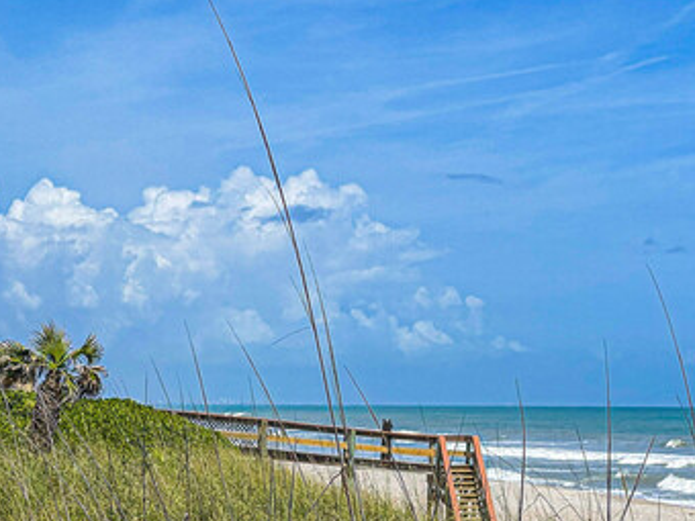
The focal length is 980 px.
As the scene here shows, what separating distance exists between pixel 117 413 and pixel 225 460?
495 centimetres

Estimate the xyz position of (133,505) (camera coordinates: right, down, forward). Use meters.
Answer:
(-1.31, 1.51, 6.12)

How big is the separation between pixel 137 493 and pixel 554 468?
28760mm

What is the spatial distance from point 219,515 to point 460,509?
4179 mm

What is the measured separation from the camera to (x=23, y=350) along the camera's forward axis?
92.6 ft

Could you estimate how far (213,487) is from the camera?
21.4 ft

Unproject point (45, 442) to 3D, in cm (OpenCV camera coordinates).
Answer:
(-337, 204, 1123)

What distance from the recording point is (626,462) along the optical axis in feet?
129

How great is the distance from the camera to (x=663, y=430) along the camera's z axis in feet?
245

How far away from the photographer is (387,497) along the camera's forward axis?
7118 mm

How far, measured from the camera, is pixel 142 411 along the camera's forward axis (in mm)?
13917

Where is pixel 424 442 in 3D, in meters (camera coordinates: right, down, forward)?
(0.90, 2.12, 11.35)

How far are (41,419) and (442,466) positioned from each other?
729cm

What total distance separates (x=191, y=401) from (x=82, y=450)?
488 centimetres

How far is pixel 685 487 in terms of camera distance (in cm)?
3350

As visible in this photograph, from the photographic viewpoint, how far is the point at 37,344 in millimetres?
27145

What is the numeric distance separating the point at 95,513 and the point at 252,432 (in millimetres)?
7309

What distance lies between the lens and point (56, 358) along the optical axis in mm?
25310
